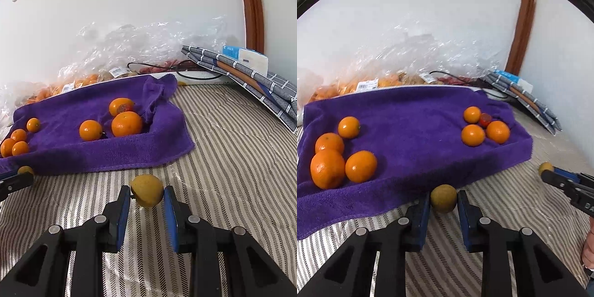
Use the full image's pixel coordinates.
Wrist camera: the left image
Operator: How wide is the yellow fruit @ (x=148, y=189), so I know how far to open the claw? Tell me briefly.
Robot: The yellow fruit @ (x=148, y=189): about 1.0 inches.
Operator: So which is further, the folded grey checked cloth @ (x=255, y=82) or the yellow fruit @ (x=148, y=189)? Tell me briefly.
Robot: The folded grey checked cloth, by depth.
